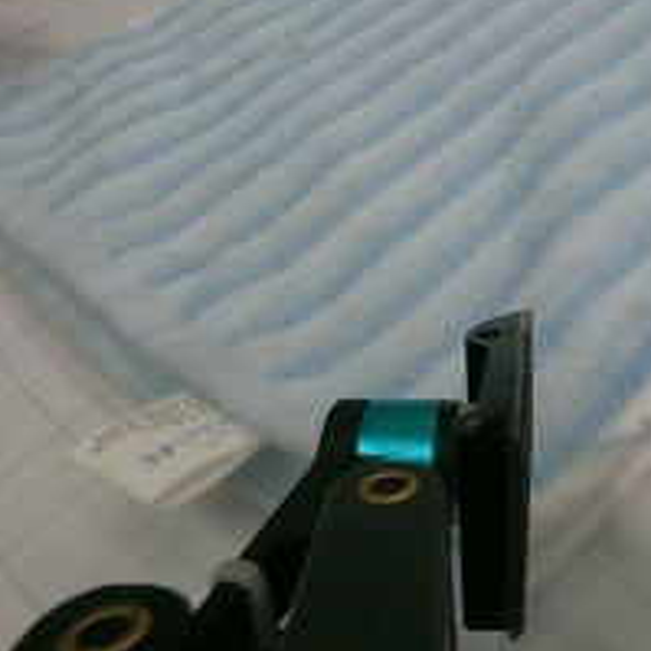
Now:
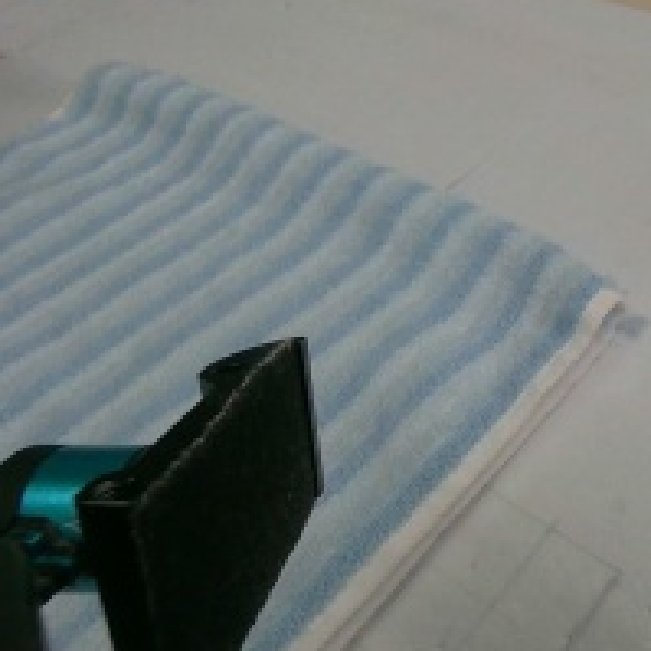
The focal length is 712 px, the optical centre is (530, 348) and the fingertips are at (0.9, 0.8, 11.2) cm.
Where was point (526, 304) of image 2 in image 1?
out of view
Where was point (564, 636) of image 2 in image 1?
out of view
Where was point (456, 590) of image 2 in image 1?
out of view
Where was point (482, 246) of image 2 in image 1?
out of view
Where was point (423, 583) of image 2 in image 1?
out of view
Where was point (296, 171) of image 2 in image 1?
out of view
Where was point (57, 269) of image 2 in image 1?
[417, 8]
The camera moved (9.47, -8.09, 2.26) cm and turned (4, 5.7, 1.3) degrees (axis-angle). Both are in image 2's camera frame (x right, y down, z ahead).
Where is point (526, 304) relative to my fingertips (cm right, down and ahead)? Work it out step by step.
Same point in image 1: out of view, so can't triangulate
Estimated depth ≈ 22.5 cm
Right of the camera = (x − centre x) × depth / focal length = (526 − 530) × 22.5 / 712 = -0.1 cm
Down from the camera = (y − centre y) × depth / focal length = (304 − 348) × 22.5 / 712 = -1.4 cm
Offset = (right, down, depth) − fingertips = (-0.1, -1.4, 22.5) − (0.9, 0.8, 11.2) = (-1.0, -2.2, 11.3) cm
If I closed now, would that point be between the fingertips? no
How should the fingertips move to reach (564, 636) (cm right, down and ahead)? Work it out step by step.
Same point in image 1: out of view, so can't triangulate
Estimated depth ≈ 15.7 cm
Right of the camera = (x − centre x) × depth / focal length = (564 − 530) × 15.7 / 712 = 0.7 cm
Down from the camera = (y − centre y) × depth / focal length = (636 − 348) × 15.7 / 712 = 6.4 cm
Offset = (right, down, depth) − fingertips = (0.7, 6.4, 15.7) − (0.9, 0.8, 11.2) = (-0.2, 5.6, 4.5) cm
If I closed now, would that point be between the fingertips? no
